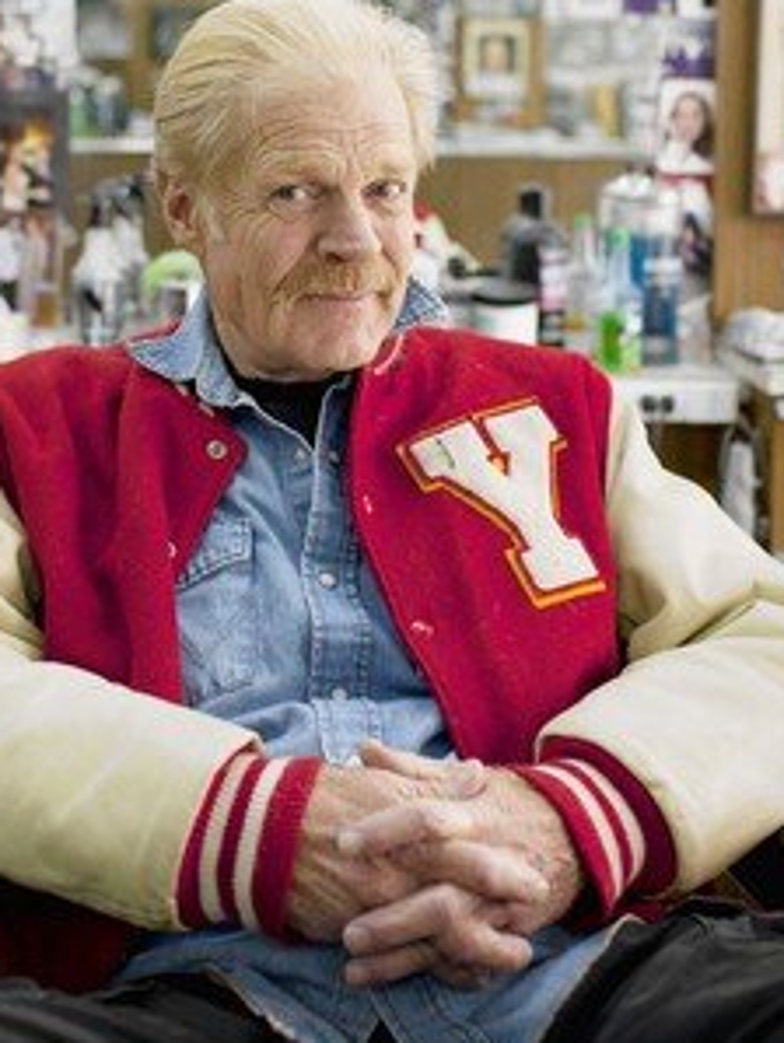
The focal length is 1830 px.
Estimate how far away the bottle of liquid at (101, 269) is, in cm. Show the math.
Edge pixels: (110, 204), (86, 343)
Real span ≈ 28.3 cm
Span in pixels = √((110 - 86)² + (343 - 204)²) = 141 px
Depth = focal length × real span / span in pixels = 1830 × 28.3 / 141 = 367.3 cm
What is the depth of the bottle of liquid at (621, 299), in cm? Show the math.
Edge pixels: (618, 225), (617, 376)
Real span ≈ 29.7 cm
Span in pixels = √((618 - 617)² + (376 - 225)²) = 151 px
Depth = focal length × real span / span in pixels = 1830 × 29.7 / 151 = 359.9 cm
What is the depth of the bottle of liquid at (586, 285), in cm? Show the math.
Edge pixels: (589, 215), (580, 352)
Real span ≈ 28.2 cm
Span in pixels = √((589 - 580)² + (352 - 215)²) = 137 px
Depth = focal length × real span / span in pixels = 1830 × 28.2 / 137 = 376.7 cm
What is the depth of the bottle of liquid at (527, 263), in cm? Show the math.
Edge pixels: (533, 183), (535, 338)
Real span ≈ 29.9 cm
Span in pixels = √((535 - 533)² + (338 - 183)²) = 155 px
Depth = focal length × real span / span in pixels = 1830 × 29.9 / 155 = 353.0 cm
